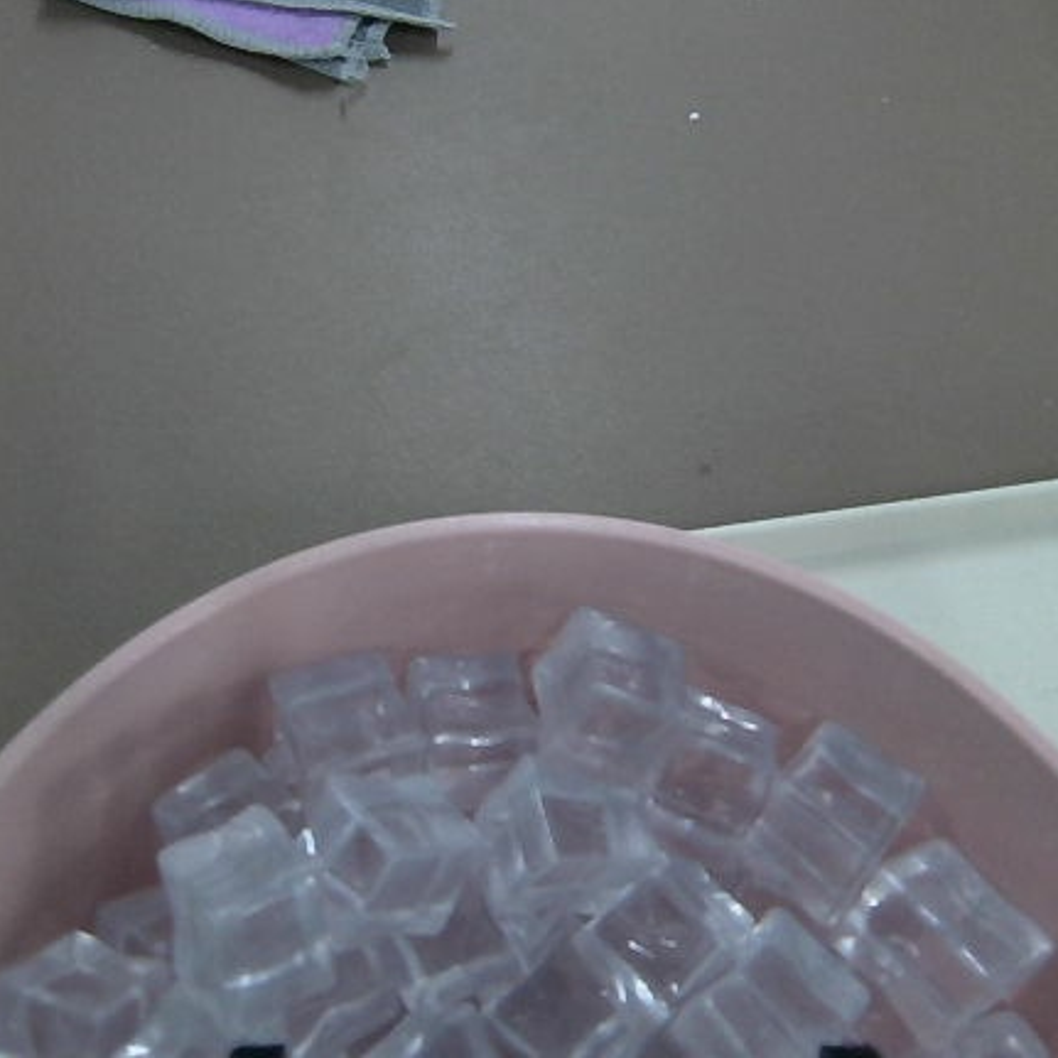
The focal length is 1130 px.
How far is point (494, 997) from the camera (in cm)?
19.4
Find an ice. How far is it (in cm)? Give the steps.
Pixel: (931, 934)
Endpoints: (879, 989), (995, 889)
Apparent size = √((995 - 879)² + (989 - 889)²) = 153 px
Actual size ≈ 2.5 cm
Depth = focal length × actual size / apparent size = 1130 × 2.5 / 153 = 18.5 cm
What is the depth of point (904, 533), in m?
0.294
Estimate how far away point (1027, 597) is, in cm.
28.8
